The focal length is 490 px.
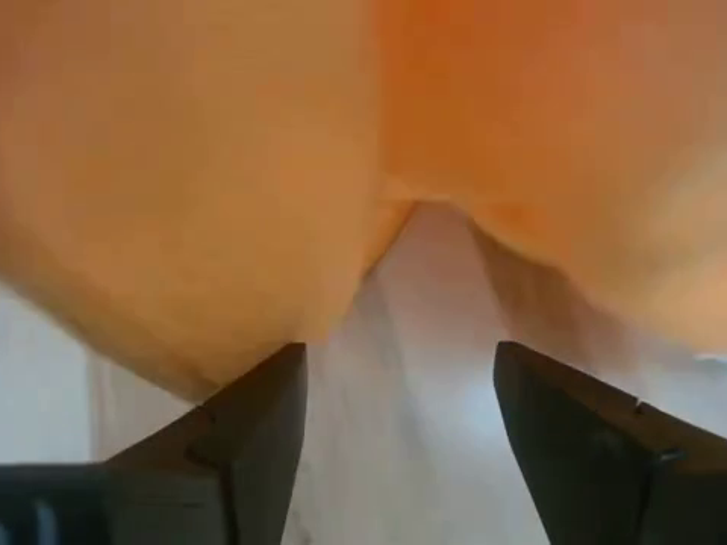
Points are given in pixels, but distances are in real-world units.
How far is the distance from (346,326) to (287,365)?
0.11m

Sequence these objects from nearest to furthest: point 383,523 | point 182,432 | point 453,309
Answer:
point 182,432, point 383,523, point 453,309

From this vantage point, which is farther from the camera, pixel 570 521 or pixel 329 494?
pixel 329 494

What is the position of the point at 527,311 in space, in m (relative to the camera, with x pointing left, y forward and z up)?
(-0.066, 0.197, -0.015)

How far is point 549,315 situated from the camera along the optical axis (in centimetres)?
19.6

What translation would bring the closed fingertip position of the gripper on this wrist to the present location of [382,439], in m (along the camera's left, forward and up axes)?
(0.001, 0.077, -0.044)

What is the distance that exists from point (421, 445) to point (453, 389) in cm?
2.4

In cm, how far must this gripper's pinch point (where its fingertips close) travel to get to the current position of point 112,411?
14.6

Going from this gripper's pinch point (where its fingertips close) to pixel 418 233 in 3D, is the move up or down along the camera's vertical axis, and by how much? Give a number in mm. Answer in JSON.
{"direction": "up", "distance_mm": 36}

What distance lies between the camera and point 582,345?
0.19 meters

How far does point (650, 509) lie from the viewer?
60 millimetres

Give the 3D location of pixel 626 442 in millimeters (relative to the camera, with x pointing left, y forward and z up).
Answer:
(-34, 64, -22)

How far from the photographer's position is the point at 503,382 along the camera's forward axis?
103 millimetres

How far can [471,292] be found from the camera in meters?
0.20

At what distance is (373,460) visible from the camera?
184 millimetres

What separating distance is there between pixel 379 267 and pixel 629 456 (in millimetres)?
151

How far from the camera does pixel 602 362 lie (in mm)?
188

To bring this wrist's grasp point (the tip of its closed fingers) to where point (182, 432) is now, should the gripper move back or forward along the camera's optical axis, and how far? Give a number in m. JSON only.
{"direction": "back", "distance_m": 0.045}

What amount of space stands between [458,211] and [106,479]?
19.5 centimetres

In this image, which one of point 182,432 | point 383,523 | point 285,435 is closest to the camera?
point 182,432

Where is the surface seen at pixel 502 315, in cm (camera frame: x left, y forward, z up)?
(-5.5, 19.8, -1.7)

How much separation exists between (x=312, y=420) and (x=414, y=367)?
45mm

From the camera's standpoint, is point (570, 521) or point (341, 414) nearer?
point (570, 521)

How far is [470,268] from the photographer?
0.673 feet

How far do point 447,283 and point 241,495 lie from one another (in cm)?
15.2

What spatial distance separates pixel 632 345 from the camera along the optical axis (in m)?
0.19

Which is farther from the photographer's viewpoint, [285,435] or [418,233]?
[418,233]
